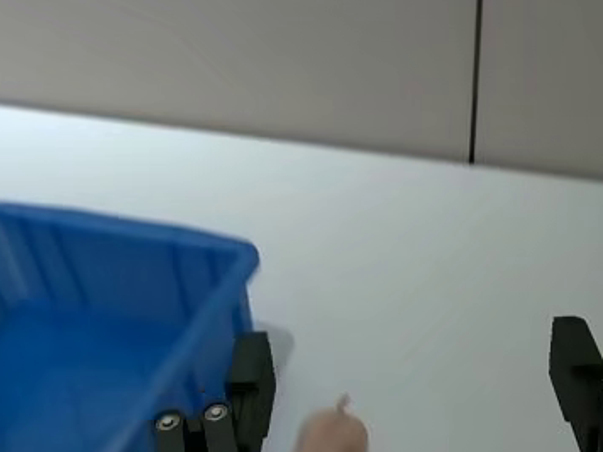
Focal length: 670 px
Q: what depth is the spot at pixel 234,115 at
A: 60.3 cm
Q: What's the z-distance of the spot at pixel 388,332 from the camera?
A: 39.7 cm
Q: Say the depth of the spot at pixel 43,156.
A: 60.3 cm
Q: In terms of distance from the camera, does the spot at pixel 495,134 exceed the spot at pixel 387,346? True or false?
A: true
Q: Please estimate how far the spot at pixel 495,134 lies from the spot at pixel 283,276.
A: 20.6 cm
